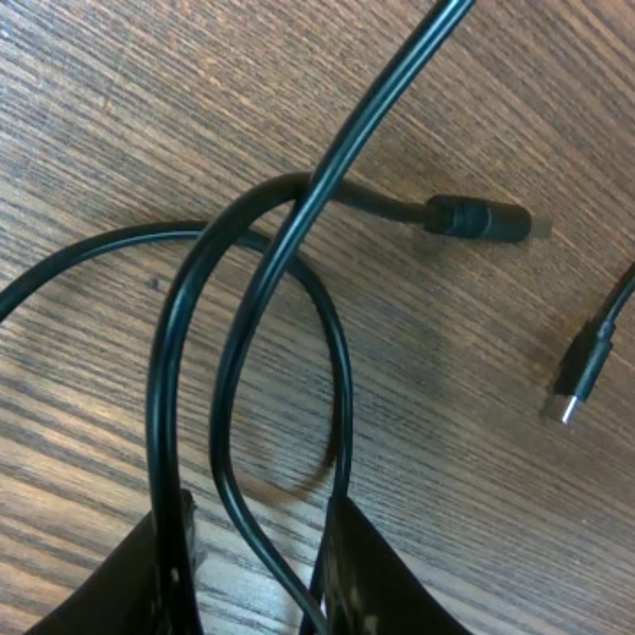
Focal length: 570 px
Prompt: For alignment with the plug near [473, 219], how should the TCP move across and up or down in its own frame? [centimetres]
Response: 4.6 centimetres right, then 3.7 centimetres up

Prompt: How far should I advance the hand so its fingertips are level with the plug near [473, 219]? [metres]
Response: 0.051 metres

